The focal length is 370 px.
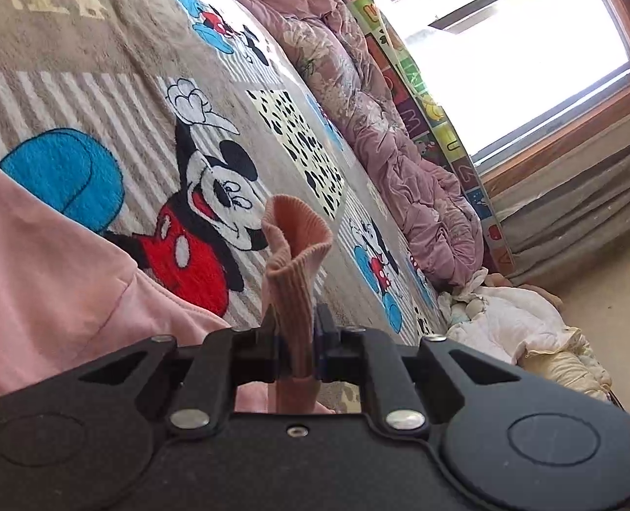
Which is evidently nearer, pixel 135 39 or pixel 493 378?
pixel 493 378

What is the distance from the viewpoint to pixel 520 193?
1.59 m

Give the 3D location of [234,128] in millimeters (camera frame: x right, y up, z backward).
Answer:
(-102, 161, -435)

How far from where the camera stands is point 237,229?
0.33 m

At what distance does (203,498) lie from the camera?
0.04 metres

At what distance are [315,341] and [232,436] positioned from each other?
0.173ft

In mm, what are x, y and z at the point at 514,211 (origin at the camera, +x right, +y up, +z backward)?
(993, 203, -1603)

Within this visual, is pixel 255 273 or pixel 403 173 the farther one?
pixel 403 173

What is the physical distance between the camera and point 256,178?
16.65 inches

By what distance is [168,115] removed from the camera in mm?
303

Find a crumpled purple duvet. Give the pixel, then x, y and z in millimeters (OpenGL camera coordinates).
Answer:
(370,119), at (206, 494, -1261)

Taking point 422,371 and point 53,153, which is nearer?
point 422,371

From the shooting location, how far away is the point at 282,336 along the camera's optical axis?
4.34 inches

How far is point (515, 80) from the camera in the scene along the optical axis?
1465 mm

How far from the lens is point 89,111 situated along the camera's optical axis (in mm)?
210

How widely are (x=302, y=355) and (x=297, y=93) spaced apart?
90.6 centimetres

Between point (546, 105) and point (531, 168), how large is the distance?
361 mm

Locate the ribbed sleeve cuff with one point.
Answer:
[291,255]
